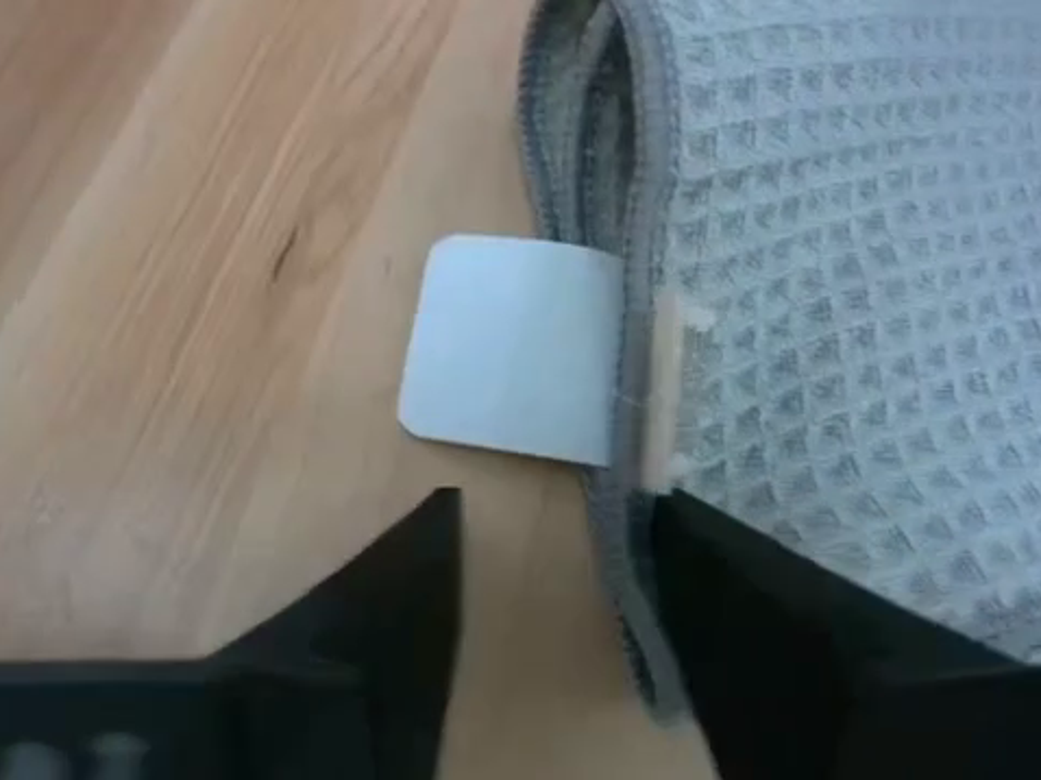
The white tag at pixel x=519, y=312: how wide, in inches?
1.3 inches.

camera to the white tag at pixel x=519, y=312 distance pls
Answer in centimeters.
11.4 centimeters.

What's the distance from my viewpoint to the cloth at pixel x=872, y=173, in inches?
5.2 inches.

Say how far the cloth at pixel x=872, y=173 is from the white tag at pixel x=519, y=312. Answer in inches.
3.0 inches.

